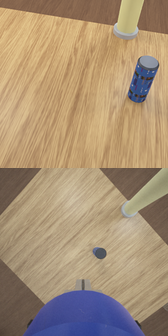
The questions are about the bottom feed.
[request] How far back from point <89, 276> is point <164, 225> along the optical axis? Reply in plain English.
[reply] Approximately 604 mm.
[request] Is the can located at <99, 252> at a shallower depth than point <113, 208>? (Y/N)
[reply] Y
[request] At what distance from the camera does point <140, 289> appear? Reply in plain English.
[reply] It's 525 mm away.
